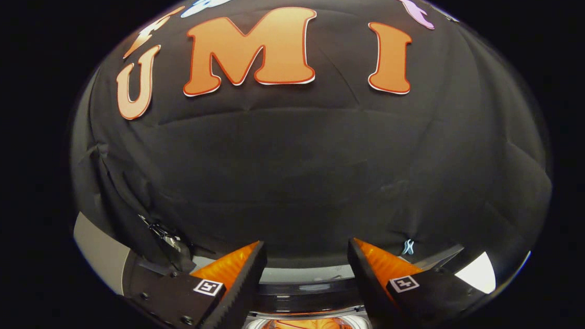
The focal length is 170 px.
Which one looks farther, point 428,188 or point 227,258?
point 428,188

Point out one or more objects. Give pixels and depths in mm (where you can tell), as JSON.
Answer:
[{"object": "washing machine", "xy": [307, 288]}, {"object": "small square black-and-white tag", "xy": [207, 287], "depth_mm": 60}, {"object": "grey panel", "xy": [99, 249]}]

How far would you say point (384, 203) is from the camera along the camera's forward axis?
0.65 metres

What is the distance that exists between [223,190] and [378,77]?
0.69m

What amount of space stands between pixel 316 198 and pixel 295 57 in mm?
543

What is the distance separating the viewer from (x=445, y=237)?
70.6 cm

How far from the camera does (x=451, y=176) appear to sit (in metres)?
0.59

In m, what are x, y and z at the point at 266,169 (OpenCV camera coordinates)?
(-0.084, 0.018, 0.552)

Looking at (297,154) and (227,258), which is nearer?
(227,258)

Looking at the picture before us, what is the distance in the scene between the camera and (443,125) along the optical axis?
0.48 m

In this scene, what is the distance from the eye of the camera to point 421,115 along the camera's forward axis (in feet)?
1.54

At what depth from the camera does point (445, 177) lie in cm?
59.2

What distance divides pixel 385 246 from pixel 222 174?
1.01 m

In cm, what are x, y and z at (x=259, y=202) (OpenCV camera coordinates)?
(-12.5, 16.1, 62.2)

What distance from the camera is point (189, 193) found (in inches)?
24.31

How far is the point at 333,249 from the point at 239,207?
1.840 feet

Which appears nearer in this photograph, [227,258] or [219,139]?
[227,258]

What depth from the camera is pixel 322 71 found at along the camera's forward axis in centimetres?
40.4
